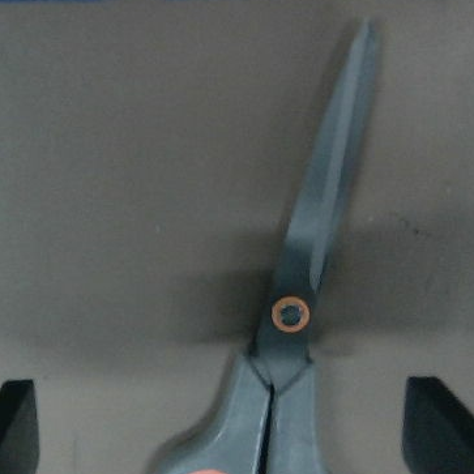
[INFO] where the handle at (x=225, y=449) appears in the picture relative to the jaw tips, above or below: below
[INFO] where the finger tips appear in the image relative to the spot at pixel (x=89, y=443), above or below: above
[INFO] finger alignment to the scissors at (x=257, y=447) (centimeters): right by 1.5; down by 3.9
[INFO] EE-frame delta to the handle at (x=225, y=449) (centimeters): right by 0.4; down by 4.1; forward by 3.9
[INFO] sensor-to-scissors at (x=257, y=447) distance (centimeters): 20.4
